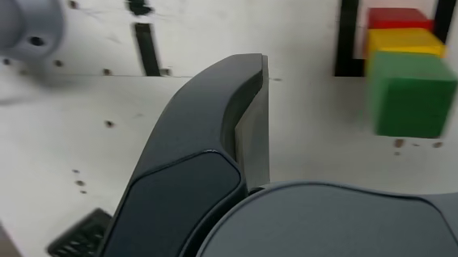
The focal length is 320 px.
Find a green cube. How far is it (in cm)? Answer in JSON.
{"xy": [413, 86], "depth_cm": 17.1}
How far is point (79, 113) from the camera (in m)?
0.35
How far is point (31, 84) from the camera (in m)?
0.34
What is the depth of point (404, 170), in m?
0.35
